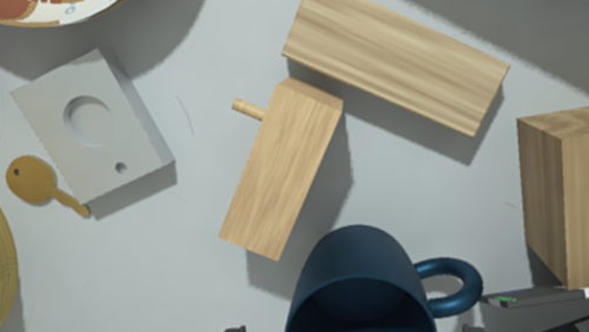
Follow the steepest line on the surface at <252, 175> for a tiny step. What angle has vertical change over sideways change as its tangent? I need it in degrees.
0°
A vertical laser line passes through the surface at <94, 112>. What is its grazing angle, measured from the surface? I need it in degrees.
90°
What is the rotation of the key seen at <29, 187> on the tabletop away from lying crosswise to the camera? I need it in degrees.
33°
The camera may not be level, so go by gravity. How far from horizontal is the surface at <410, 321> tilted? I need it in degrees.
86°
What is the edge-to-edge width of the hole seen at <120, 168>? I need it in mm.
6 mm
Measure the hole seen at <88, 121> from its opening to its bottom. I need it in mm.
6 mm
